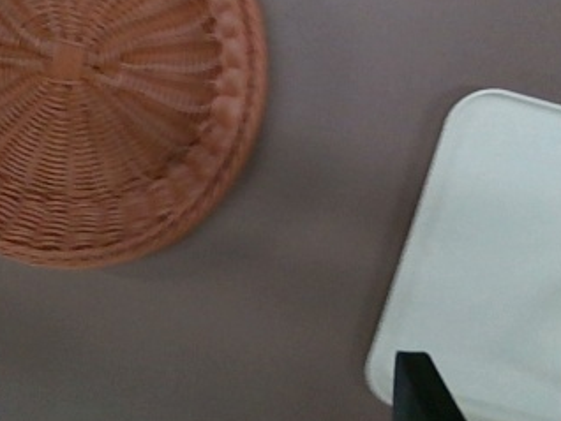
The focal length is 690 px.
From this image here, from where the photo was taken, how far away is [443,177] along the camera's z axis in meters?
0.524

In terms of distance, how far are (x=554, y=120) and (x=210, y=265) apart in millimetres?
284

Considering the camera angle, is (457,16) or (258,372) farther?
(258,372)

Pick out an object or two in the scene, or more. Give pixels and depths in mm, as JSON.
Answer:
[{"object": "reddish-brown wicker basket", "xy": [57, 53], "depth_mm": 492}, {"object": "cream tray", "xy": [510, 221], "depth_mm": 534}]

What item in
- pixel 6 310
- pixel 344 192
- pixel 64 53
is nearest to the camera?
pixel 64 53

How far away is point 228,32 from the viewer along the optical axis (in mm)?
471

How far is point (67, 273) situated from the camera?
558 mm

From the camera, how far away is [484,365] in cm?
56.8

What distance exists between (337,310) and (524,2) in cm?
27.4

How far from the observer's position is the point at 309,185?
0.531 m

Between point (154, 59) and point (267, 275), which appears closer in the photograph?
point (154, 59)

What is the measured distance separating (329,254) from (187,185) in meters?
0.128

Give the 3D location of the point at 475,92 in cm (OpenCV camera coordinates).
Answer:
(14.4, -8.8, 50.8)

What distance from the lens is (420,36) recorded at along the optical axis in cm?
49.7

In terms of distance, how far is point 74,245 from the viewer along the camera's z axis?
19.73 inches

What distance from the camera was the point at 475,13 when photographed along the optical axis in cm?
49.2

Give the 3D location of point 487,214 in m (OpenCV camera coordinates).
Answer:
(0.158, 0.002, 0.532)

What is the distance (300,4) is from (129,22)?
12.6cm
